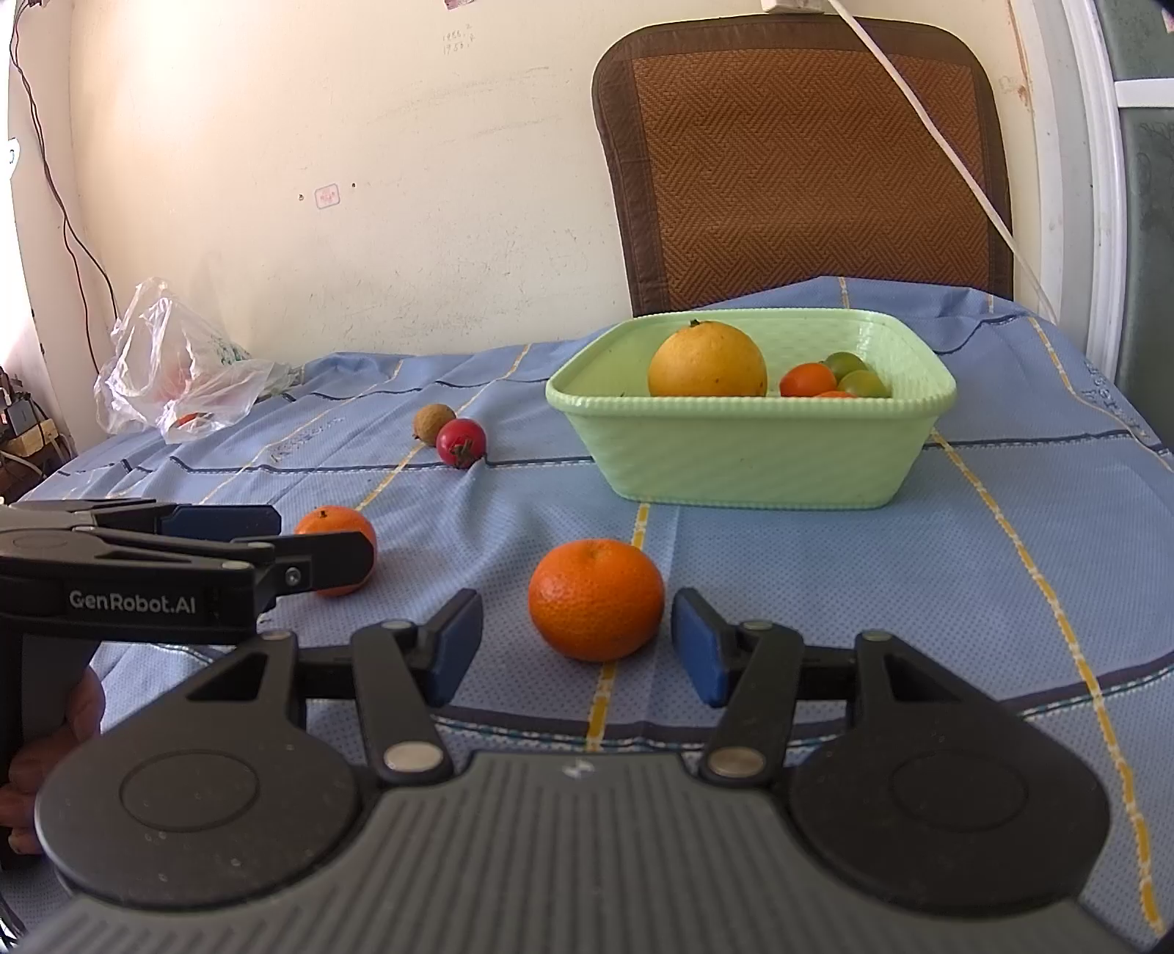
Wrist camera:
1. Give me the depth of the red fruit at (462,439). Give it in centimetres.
29 cm or so.
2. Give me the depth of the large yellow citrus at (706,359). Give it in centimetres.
26 cm or so.
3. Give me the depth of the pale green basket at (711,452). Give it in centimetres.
20 cm or so.
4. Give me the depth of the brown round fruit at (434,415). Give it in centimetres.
33 cm or so.
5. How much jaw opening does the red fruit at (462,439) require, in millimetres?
27 mm, roughly.
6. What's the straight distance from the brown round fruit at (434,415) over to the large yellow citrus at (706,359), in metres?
Close to 0.17 m.
